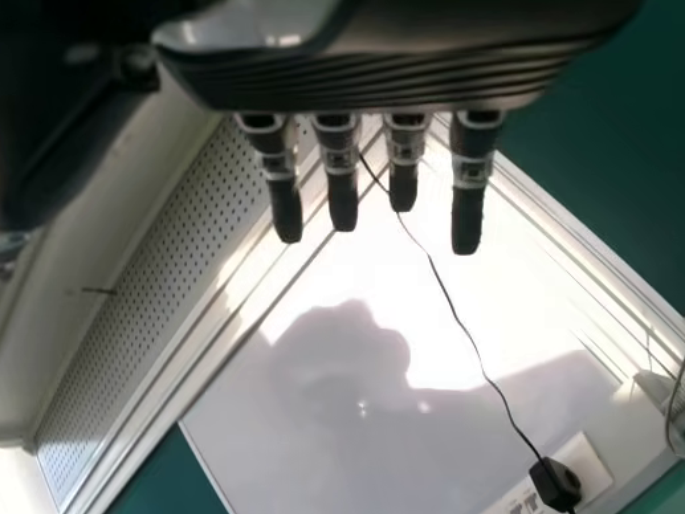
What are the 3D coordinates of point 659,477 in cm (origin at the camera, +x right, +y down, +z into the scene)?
(32.9, 23.5, 43.2)

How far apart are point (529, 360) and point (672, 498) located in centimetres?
27.1

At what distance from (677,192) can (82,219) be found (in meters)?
0.987

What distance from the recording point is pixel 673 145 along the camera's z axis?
53.9 cm

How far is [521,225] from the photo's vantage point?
2.123 feet

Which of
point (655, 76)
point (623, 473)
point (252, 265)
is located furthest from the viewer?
point (252, 265)

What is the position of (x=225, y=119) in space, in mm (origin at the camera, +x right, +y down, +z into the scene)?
(-227, -264, 930)

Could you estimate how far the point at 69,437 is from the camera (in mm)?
1173

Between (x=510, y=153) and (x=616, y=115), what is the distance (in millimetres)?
154

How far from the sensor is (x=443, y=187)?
71.5 cm

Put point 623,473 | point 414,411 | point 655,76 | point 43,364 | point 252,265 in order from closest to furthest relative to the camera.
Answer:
point 623,473, point 655,76, point 414,411, point 252,265, point 43,364

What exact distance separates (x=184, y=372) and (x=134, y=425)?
0.225 m

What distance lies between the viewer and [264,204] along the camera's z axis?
2.817ft

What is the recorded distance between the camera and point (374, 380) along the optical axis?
743mm

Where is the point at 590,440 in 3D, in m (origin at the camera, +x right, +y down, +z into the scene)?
(0.287, 0.216, 0.519)

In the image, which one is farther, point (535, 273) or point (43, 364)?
point (43, 364)

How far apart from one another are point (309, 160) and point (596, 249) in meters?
0.459

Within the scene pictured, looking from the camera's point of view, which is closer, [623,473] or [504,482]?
[623,473]

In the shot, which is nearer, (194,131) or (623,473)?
(623,473)

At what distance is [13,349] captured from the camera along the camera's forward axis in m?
0.999

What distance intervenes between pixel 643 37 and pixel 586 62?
0.292ft

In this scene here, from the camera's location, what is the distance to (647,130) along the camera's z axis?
22.03 inches

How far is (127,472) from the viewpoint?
1.033m
